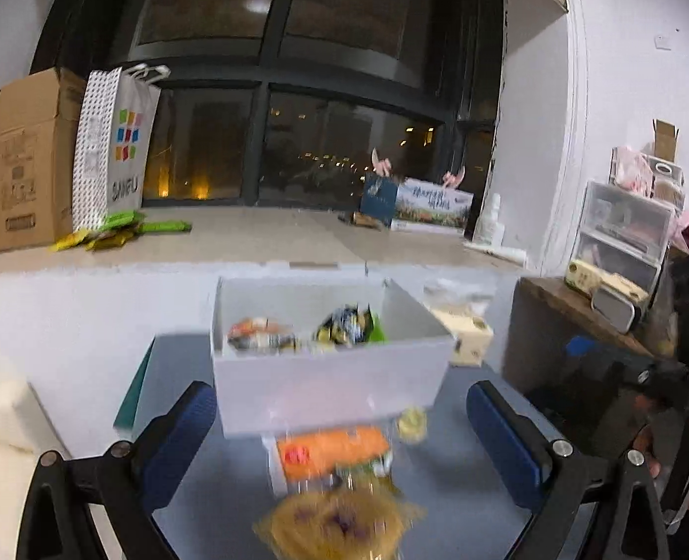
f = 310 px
the surface at (275,537) depth (millimetres): 185
extra camera distance the surface at (531,215) compared to the surface at (516,470) (millimetres): 694
white open box position in the image: (330,378)
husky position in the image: husky not found
the orange packet @ (332,452) z distance from camera (millimetres): 293
